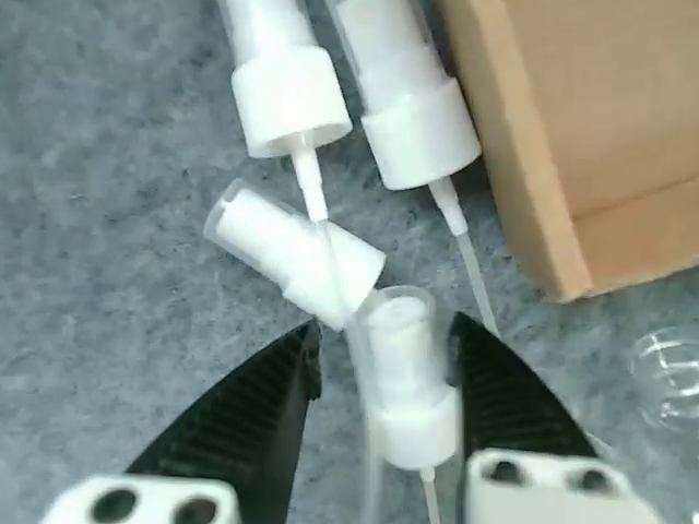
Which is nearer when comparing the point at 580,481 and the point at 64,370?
the point at 580,481

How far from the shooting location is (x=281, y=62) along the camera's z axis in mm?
96

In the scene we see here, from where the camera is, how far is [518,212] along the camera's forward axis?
9.6 centimetres

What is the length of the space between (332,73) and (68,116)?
0.069 m

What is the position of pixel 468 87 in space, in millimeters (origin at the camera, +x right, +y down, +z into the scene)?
(23, -34, 98)

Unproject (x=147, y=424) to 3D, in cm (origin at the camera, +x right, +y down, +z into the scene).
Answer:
(-6.0, 4.8, 14.8)

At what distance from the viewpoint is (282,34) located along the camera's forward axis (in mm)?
96

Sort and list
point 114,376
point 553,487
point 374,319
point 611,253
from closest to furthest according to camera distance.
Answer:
point 553,487
point 611,253
point 374,319
point 114,376

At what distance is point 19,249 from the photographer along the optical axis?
0.133m

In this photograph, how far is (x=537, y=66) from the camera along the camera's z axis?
0.359ft

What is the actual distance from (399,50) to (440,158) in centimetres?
2.2

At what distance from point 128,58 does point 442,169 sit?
0.256ft

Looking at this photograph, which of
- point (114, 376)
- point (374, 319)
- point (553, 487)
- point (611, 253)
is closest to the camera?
point (553, 487)

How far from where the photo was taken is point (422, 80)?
9.5 centimetres

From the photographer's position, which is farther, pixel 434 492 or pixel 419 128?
pixel 434 492

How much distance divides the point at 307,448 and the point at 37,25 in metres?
0.130

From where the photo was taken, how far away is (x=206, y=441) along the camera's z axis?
0.089 metres

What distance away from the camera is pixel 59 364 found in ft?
0.469

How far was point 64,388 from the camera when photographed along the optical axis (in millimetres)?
145

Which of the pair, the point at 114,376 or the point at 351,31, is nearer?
the point at 351,31

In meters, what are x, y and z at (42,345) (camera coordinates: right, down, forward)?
(-0.088, 0.024, 0.141)

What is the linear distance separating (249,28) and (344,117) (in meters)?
0.025

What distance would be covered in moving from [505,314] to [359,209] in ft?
0.155
